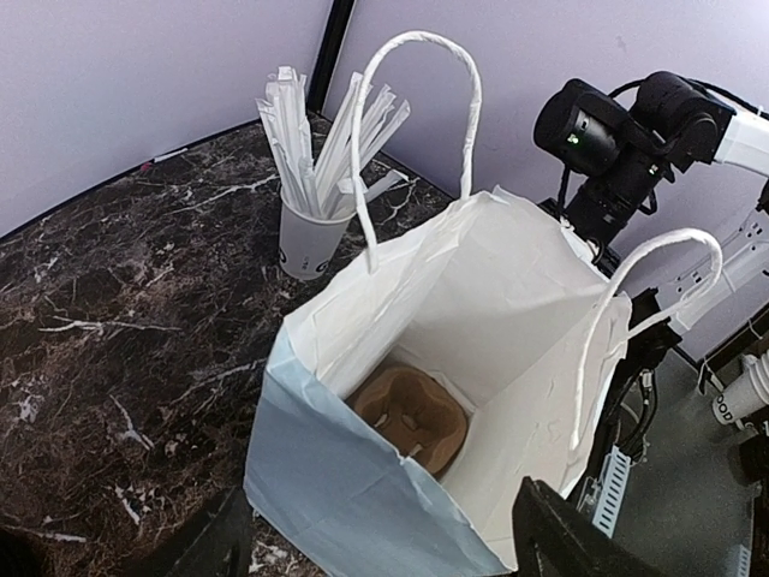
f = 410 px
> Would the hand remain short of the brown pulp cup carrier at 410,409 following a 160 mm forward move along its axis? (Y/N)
Y
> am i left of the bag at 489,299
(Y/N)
Y
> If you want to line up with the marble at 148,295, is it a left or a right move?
left
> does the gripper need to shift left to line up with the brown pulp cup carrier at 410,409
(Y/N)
N
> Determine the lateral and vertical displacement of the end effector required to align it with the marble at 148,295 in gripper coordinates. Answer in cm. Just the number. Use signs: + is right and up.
[-26, -9]
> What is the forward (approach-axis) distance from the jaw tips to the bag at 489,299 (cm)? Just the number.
22
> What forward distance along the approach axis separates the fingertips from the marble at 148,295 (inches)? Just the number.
13
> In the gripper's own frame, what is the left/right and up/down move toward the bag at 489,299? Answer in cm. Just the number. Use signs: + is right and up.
[9, -5]
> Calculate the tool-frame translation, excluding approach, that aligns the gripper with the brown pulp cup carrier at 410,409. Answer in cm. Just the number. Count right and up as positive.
[3, -19]
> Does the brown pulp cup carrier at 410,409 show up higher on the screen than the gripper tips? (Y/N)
Y
